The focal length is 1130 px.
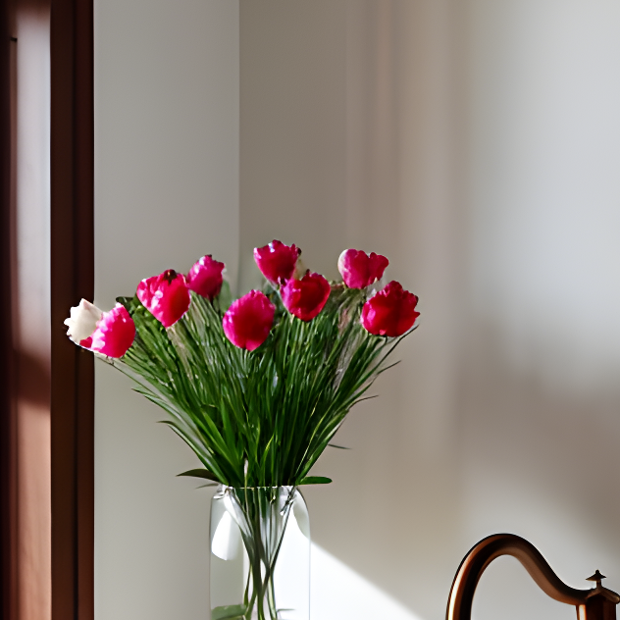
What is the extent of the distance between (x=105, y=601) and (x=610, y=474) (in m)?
0.63

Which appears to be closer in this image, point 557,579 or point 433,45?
point 557,579

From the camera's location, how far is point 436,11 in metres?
1.51

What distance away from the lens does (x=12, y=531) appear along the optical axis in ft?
4.34

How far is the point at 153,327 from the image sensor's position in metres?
1.24

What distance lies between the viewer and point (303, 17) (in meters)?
1.60

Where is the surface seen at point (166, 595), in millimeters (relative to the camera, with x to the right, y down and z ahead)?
(-189, 376, 1473)

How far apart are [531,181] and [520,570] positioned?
482mm

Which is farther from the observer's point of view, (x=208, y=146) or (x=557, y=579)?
(x=208, y=146)

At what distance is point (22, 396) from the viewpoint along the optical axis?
4.38 ft

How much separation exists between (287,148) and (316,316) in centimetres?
44

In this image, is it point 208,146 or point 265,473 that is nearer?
point 265,473

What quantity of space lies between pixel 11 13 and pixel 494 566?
2.96ft

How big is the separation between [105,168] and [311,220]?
30 cm

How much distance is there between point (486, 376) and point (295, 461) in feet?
0.99

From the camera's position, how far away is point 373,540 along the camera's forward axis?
4.81ft

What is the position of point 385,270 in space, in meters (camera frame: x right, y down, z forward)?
(0.09, -0.05, 1.44)

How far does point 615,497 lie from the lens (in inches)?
53.4

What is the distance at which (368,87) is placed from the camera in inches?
60.7

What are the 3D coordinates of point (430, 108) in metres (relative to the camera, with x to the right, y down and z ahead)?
(0.16, -0.26, 1.50)

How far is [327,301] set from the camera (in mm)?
1263
